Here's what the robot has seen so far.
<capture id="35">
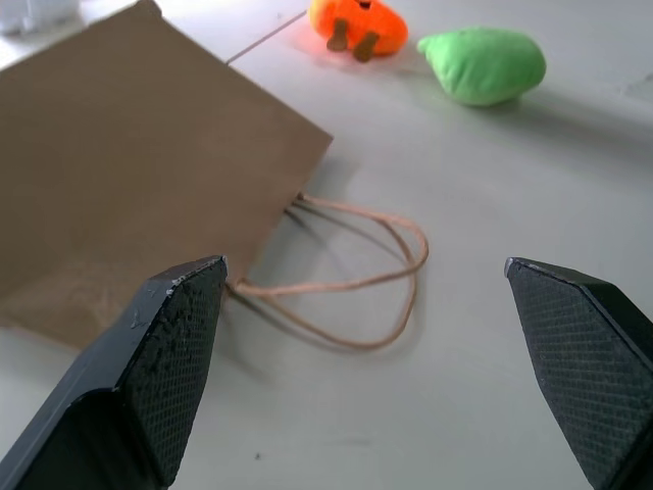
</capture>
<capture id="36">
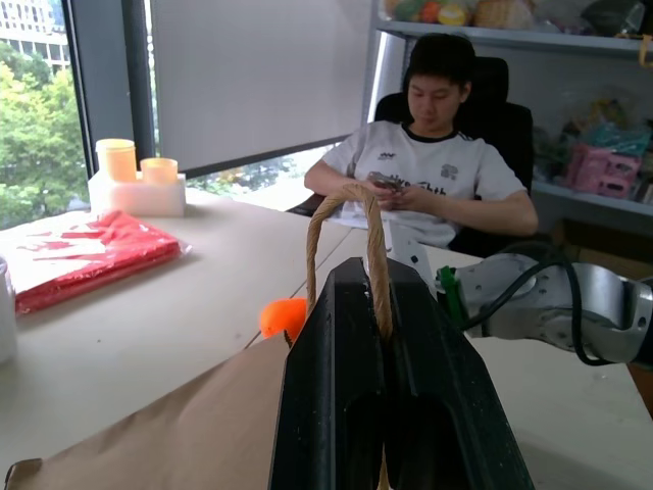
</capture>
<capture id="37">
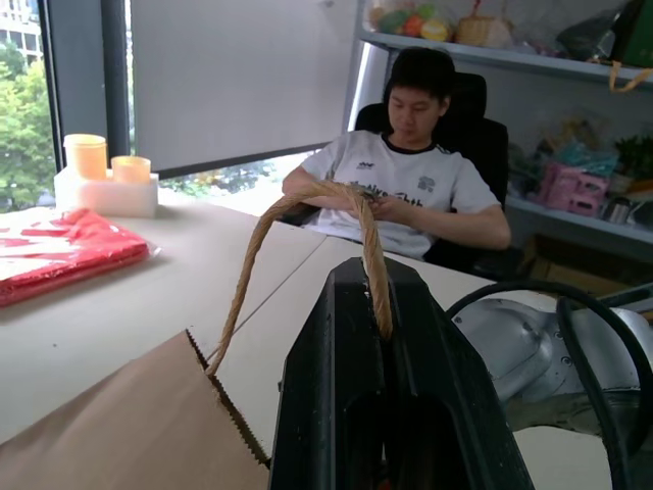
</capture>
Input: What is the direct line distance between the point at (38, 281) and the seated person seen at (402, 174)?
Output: 883mm.
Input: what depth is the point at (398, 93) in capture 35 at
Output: 349mm.
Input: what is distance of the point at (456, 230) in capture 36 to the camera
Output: 1084mm.
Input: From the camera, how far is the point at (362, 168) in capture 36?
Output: 1150mm.
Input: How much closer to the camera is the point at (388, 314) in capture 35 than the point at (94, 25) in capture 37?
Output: 665mm.
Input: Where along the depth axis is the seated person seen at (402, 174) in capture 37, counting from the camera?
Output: 1107mm.
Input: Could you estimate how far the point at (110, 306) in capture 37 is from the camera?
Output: 454mm.
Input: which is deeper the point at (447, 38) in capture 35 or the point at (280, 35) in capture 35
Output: The point at (280, 35) in capture 35.
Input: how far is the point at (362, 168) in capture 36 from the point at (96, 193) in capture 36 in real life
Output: 701mm.
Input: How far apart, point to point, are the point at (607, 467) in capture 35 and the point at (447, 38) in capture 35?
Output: 340mm.
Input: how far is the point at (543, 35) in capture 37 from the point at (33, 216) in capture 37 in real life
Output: 1571mm.
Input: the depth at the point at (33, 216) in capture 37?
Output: 563mm.
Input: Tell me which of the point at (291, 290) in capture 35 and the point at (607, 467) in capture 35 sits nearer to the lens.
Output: The point at (607, 467) in capture 35.
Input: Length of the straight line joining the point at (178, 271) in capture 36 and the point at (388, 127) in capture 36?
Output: 803mm.
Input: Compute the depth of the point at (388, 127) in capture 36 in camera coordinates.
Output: 1150mm.
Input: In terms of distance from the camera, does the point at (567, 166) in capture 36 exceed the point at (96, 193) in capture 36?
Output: Yes.
